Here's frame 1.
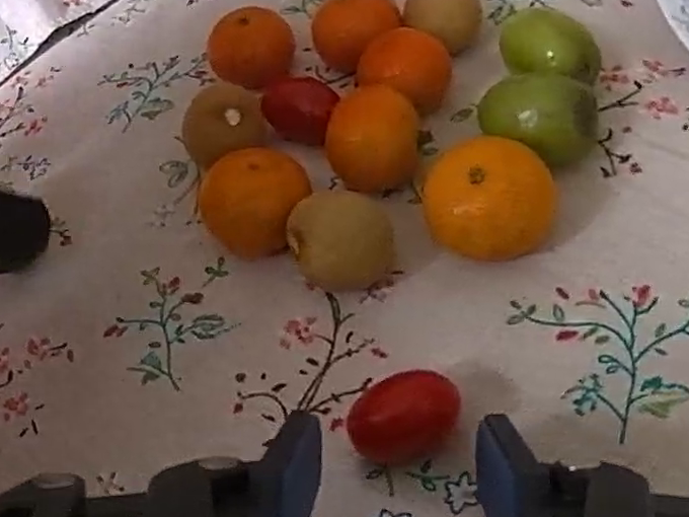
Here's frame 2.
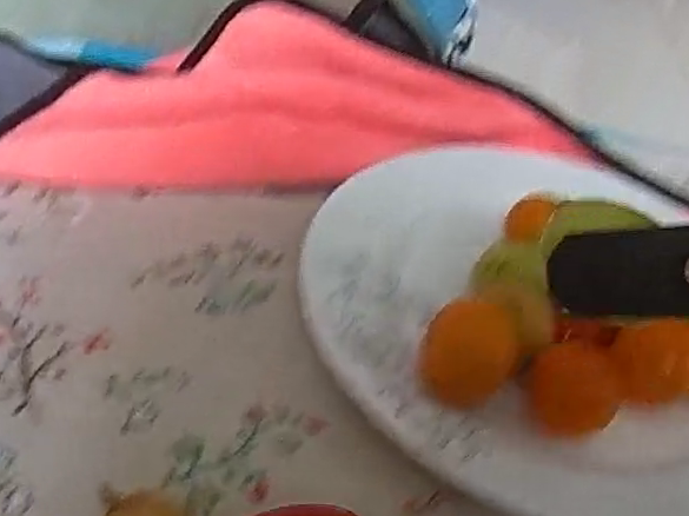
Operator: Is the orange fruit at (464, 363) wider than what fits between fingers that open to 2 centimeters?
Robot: yes
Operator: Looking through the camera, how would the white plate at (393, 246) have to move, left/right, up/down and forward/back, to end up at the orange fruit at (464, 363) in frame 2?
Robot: right: 1.5 centimeters / down: 4.3 centimeters / back: 6.5 centimeters
